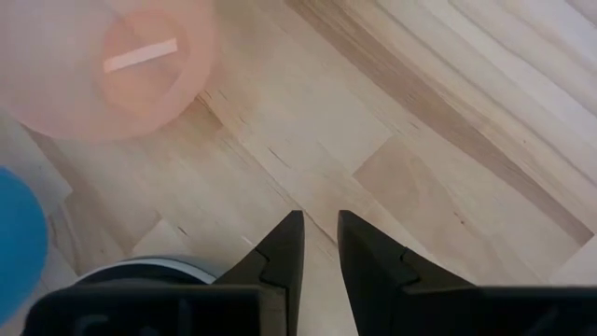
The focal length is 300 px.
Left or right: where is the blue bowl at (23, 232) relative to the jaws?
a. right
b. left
b
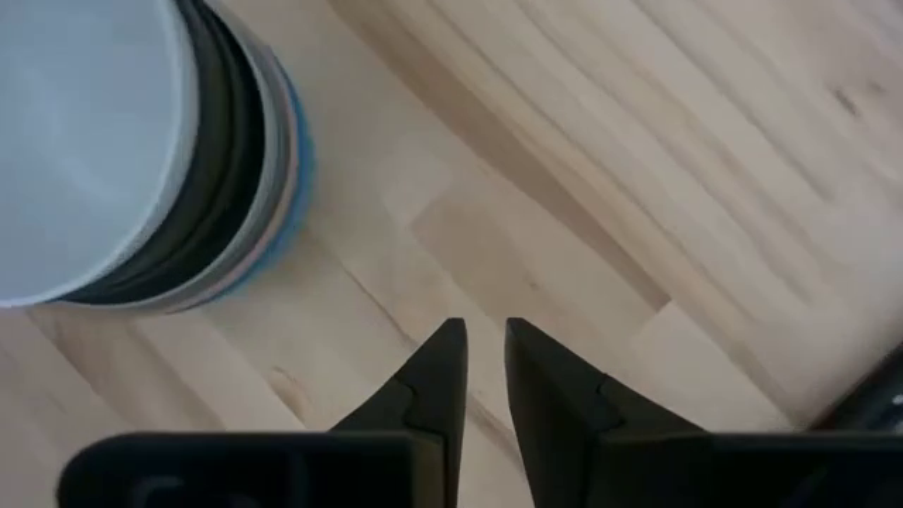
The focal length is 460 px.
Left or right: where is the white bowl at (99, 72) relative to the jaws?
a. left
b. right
a
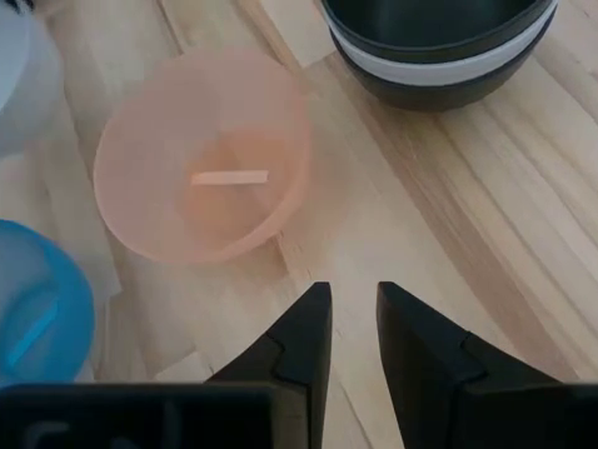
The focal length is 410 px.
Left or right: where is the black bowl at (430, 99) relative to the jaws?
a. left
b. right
b
